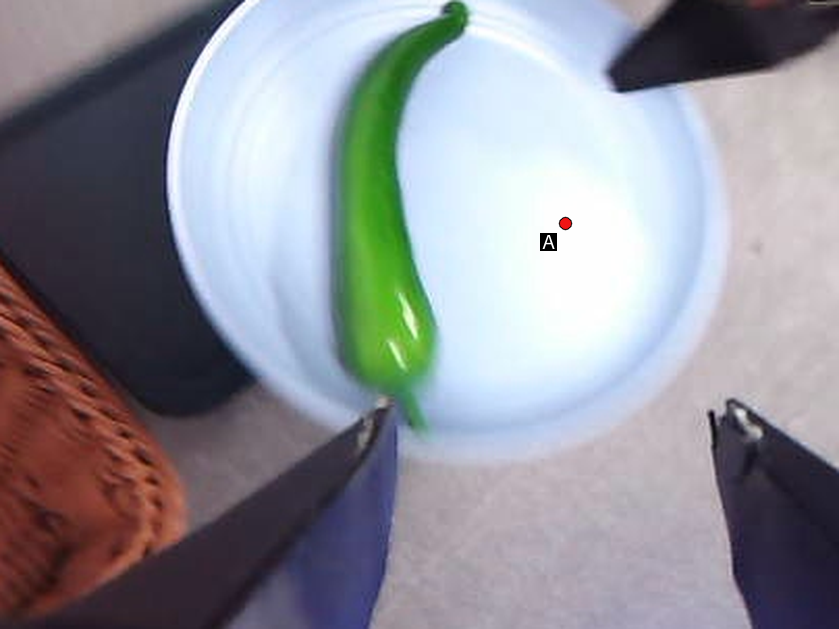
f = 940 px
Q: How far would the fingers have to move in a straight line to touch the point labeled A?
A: 30.3 cm
